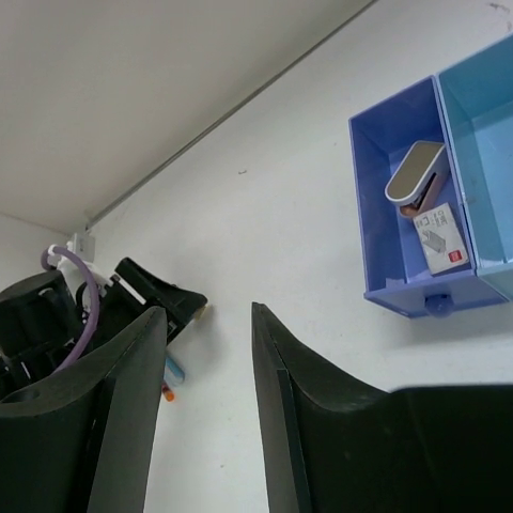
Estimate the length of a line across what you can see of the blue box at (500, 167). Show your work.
Physical span: about 17.5 cm
Opposite edges: (500, 42), (500, 292)
Span in pixels = 292 - 42 = 250 px
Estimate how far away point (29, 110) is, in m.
0.668
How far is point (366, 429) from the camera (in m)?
0.037
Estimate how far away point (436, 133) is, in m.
0.372
